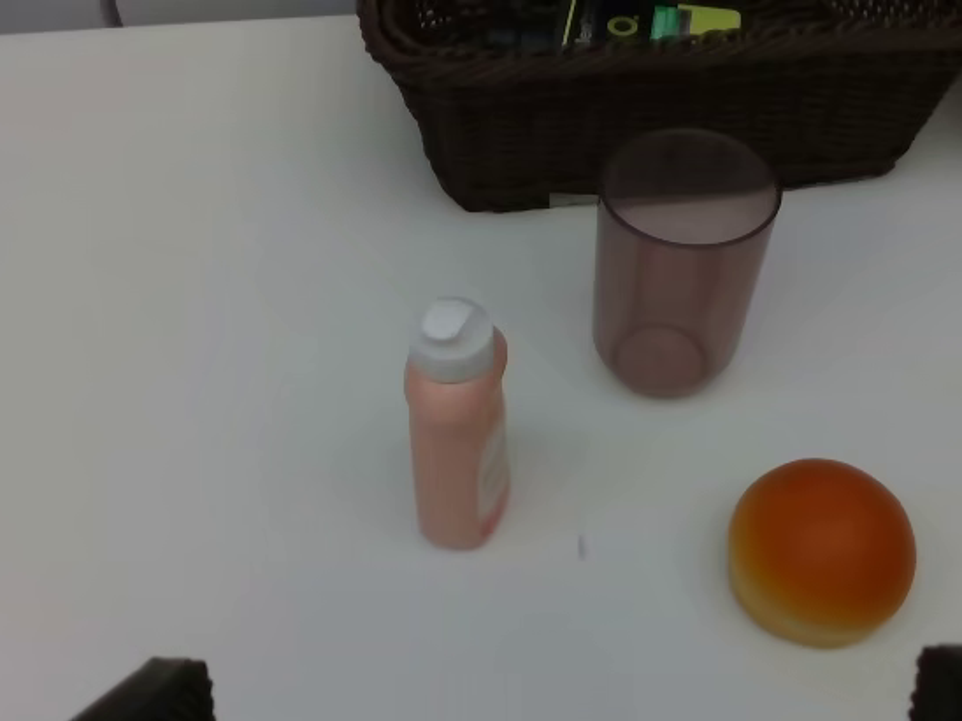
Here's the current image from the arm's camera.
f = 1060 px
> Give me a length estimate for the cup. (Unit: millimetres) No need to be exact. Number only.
112
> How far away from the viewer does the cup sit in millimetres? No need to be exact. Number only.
410
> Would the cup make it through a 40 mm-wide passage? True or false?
false
